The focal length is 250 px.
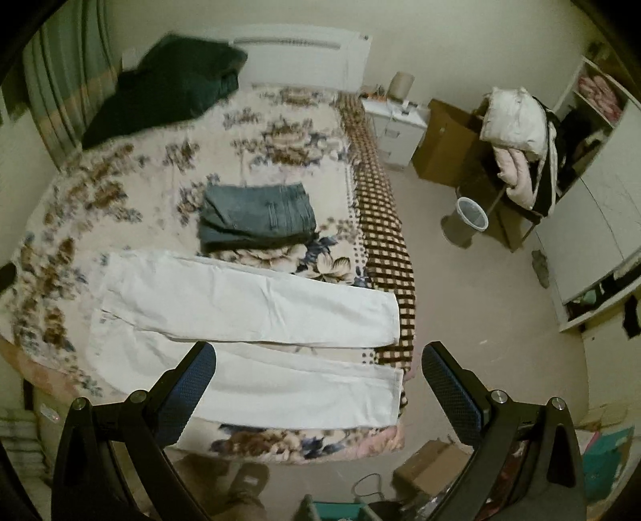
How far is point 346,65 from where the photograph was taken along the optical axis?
108.2cm

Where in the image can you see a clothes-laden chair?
[516,132]

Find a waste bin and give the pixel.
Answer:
(469,219)

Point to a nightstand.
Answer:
[397, 128]

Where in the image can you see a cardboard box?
[444,140]

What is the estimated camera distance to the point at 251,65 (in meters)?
1.038
